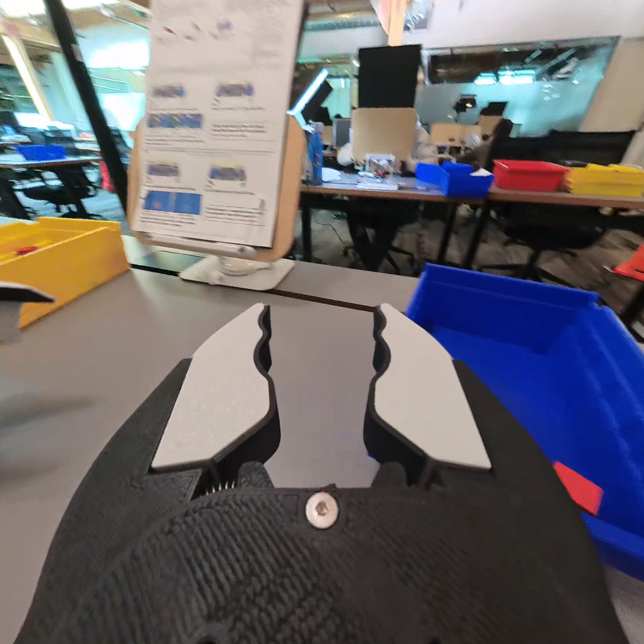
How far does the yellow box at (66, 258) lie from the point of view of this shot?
0.482 m

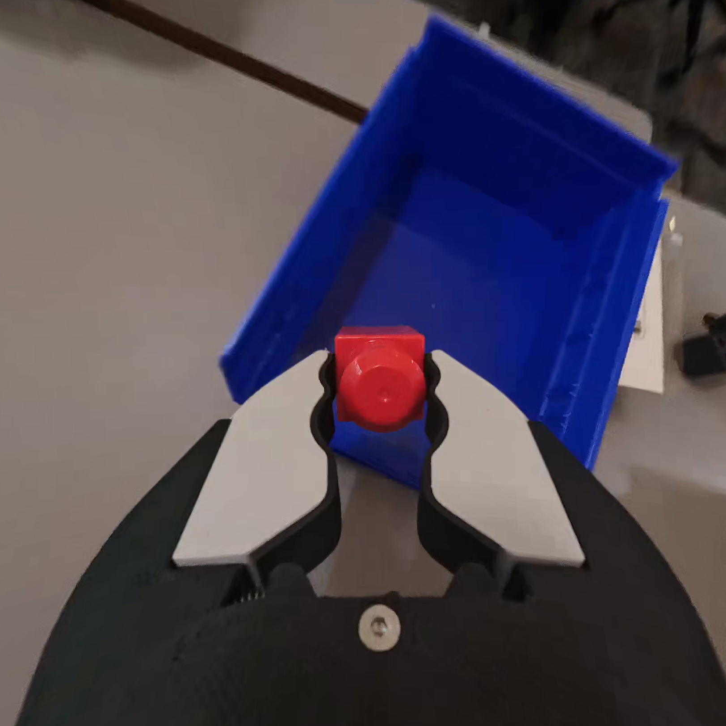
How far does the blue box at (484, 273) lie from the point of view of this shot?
0.336 m

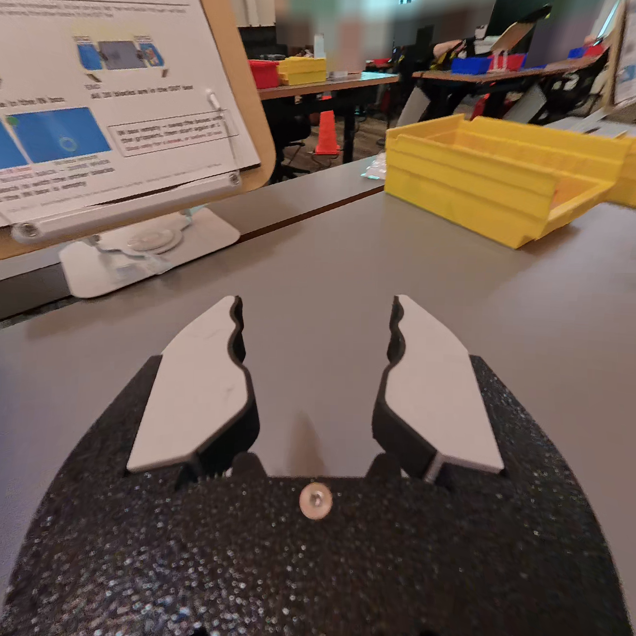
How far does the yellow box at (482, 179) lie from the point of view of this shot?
0.368 m

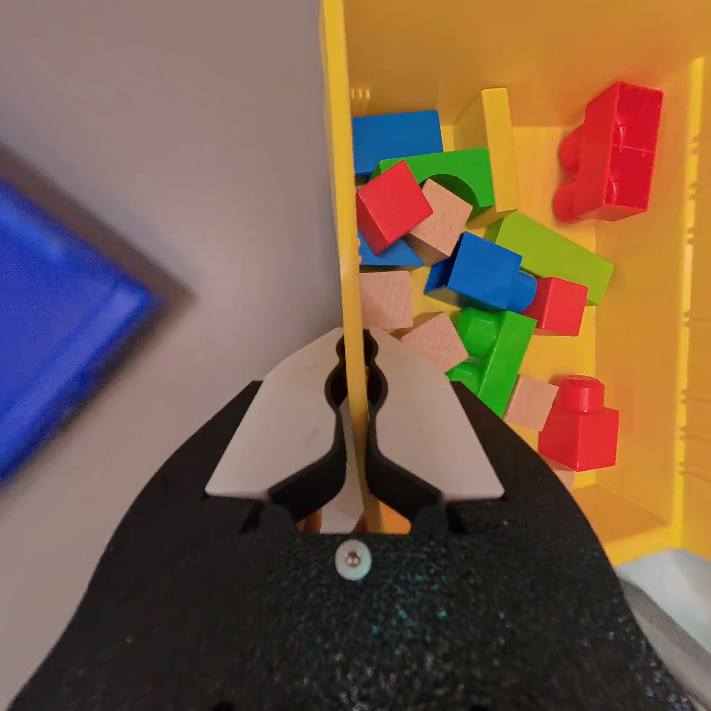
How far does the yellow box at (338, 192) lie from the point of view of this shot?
0.090 m

